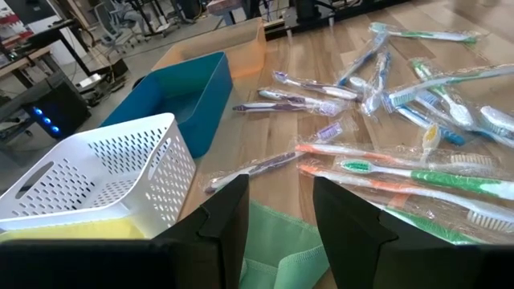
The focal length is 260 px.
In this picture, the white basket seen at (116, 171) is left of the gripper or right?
My answer: left.
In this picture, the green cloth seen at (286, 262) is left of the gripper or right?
My answer: right.
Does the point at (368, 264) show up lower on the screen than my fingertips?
Yes.
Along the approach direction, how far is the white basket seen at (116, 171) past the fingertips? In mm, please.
It's 268mm.
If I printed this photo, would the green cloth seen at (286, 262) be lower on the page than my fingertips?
Yes.
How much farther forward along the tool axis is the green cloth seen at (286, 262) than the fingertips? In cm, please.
6.0cm.
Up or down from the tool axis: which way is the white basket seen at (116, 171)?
Move down.
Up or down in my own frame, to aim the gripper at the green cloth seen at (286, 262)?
Move down.
